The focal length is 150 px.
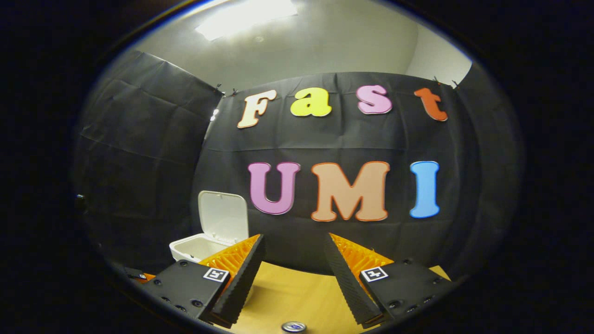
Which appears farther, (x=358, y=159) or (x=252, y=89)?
(x=252, y=89)

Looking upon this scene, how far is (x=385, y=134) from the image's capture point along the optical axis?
23.39 inches

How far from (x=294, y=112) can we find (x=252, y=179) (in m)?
0.49

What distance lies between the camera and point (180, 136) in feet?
2.69

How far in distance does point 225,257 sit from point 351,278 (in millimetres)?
90

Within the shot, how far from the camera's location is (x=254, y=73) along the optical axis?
1.28m

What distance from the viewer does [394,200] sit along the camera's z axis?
547 mm

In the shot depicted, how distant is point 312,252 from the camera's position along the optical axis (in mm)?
654

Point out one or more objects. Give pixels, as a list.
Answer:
- pop can [293,327]

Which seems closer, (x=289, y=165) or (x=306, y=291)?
(x=306, y=291)

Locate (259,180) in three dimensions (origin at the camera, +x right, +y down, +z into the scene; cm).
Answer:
(-17.5, -0.7, 78.4)

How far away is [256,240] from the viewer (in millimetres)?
131

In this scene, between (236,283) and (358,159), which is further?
(358,159)

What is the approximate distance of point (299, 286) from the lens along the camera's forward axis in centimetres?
53.6

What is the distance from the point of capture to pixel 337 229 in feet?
2.06

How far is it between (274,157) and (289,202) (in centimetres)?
27.3

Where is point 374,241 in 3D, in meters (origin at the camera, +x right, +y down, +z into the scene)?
(0.357, 0.301, 0.555)

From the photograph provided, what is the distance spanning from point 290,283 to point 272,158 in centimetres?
72.2
